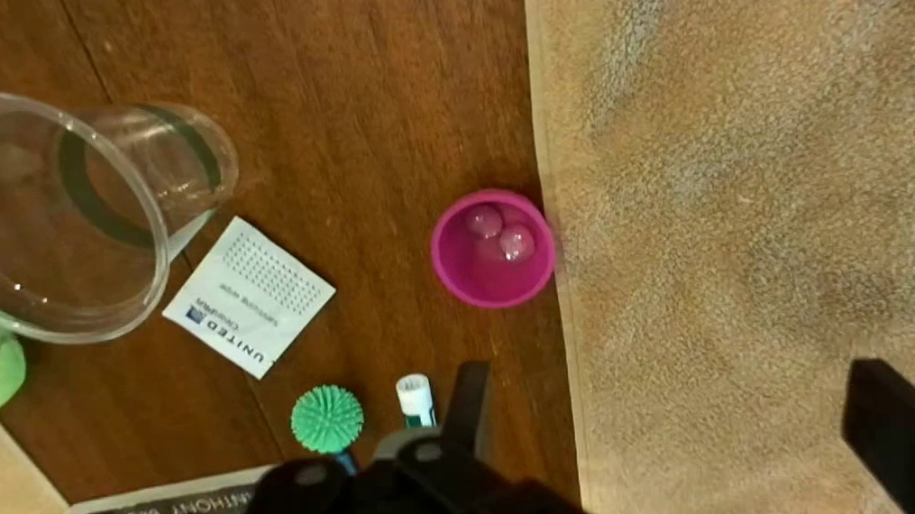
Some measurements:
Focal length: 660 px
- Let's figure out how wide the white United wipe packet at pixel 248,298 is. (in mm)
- 65 mm
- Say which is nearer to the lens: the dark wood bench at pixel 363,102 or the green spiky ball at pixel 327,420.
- the dark wood bench
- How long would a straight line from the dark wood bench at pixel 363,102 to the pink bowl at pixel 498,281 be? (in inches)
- 4.4 in
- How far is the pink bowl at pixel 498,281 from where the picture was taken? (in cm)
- 35.1 cm
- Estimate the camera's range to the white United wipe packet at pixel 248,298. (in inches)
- 14.5 in
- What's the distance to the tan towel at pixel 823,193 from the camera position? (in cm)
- 33.4 cm
